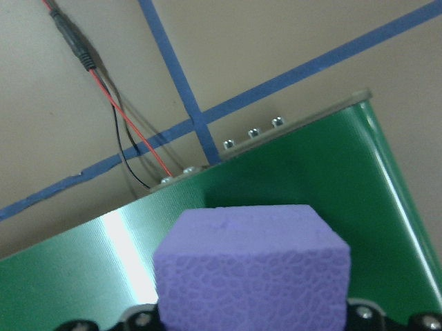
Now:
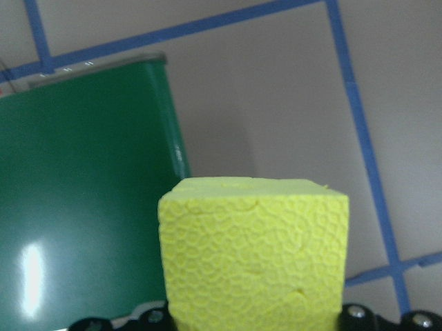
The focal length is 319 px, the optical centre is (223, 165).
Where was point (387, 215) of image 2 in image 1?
out of view
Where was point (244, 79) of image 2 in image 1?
[433, 98]
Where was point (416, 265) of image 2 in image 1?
out of view
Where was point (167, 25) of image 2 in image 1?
[327, 54]
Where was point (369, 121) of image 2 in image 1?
out of view
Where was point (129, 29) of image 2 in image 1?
[283, 68]
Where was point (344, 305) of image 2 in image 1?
on the gripper
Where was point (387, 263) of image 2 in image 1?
out of view
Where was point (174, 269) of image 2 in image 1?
moved
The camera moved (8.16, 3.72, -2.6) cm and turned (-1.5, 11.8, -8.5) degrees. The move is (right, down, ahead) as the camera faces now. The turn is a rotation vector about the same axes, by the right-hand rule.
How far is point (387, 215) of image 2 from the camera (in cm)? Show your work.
In image 1: out of view, so can't triangulate
Depth by eye ~ 27.1 cm
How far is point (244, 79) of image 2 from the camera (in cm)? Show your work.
In image 1: (433, 98)
Lens distortion: small
Without the rotation = (433, 98) rotated by (1.5, -11.8, 8.5) degrees = (357, 121)
Disparity in x = 357 - 244 = 113 px
Pixels from centre = 357 - 223 = 134 px
Depth = (focal length * move right - pixels from centre * move ahead) / disparity = (319 * 8.16 - 134 * (-2.6)) / 113 = (2603.04 - (-348.4)) / 113 = 2951.44 / 113 = 26.1 cm
